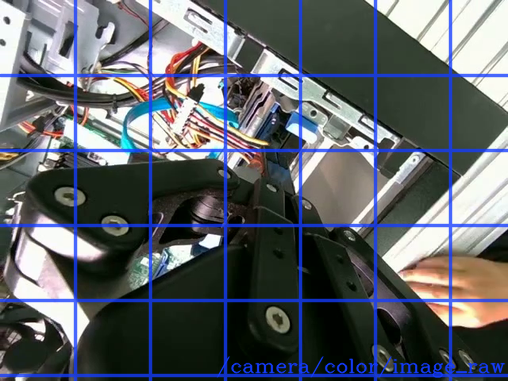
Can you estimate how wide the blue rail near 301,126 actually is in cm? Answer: 1.7 cm.
